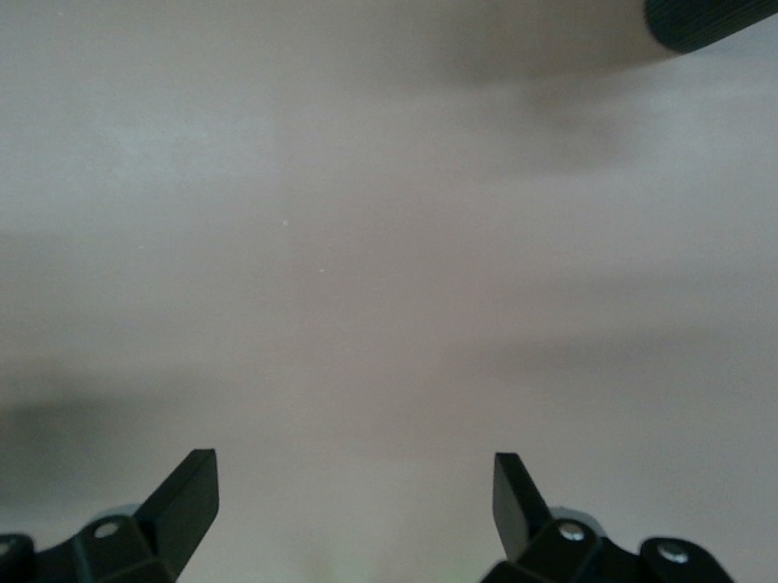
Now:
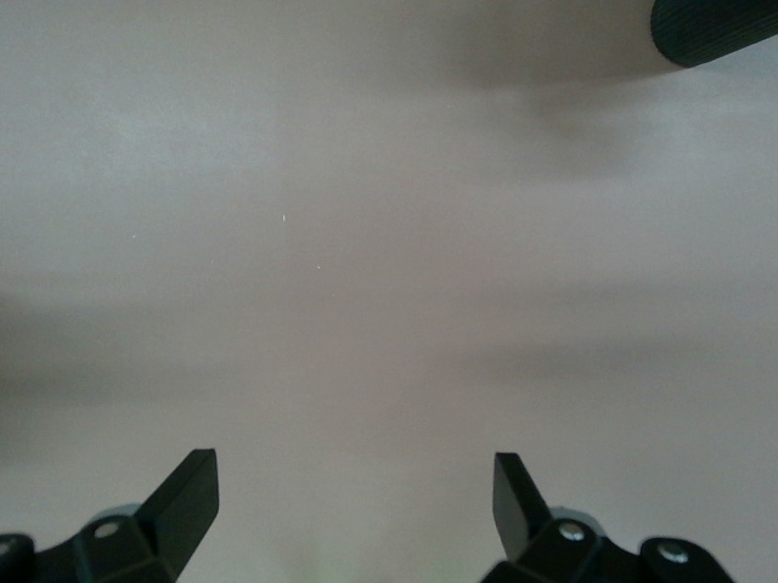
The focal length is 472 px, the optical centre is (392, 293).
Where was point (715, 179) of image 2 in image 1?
[718, 165]
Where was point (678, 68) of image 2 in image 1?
[676, 54]
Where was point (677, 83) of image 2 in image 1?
[675, 69]
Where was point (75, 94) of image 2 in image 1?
[79, 111]
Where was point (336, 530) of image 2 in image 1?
[349, 531]
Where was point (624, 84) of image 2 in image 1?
[620, 73]
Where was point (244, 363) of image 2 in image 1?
[253, 368]
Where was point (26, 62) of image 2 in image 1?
[31, 83]
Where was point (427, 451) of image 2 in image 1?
[437, 450]
